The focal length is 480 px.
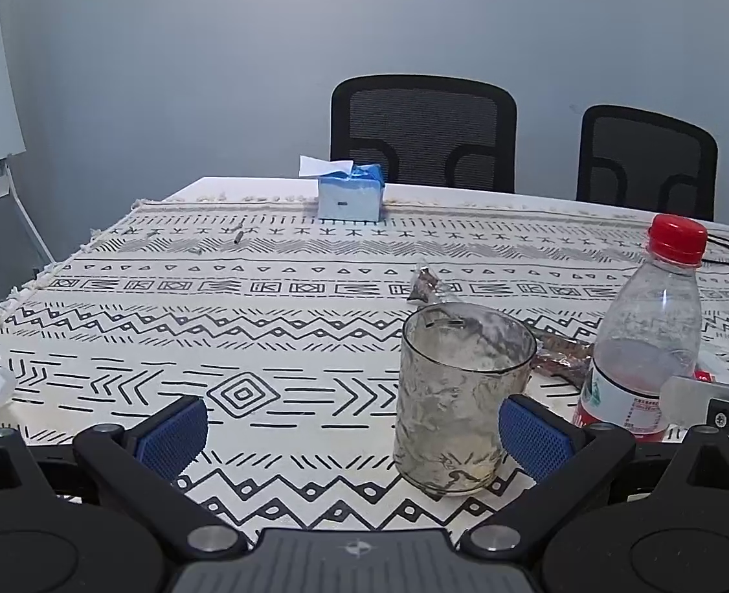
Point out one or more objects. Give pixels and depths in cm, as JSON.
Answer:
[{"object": "tabletop", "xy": [235, 325], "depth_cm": 45.4}, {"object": "blue tissue box", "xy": [350, 194], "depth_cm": 75.4}, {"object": "cup", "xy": [458, 397], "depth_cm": 24.2}]

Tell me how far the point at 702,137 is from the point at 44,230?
102.33 inches

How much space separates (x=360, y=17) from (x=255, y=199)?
1076mm

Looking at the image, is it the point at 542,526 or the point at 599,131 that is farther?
the point at 599,131

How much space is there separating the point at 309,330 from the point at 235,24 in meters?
1.582

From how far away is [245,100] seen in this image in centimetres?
167.7

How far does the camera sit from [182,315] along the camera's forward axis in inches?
18.22

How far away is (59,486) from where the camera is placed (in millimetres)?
84

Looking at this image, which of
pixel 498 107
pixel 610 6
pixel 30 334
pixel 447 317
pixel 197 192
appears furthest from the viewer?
pixel 610 6

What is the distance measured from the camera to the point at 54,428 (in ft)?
0.969

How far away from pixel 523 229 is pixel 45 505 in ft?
2.626

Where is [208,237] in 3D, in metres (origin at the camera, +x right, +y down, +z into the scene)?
(-0.228, -0.086, 0.678)

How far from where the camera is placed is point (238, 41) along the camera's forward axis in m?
1.585

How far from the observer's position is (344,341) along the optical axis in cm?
43.7

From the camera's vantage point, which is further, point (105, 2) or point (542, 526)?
point (105, 2)

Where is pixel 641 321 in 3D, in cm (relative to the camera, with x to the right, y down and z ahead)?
(14.5, 1.4, 22.4)

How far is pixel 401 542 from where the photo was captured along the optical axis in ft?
0.202

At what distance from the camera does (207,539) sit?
0.061 meters
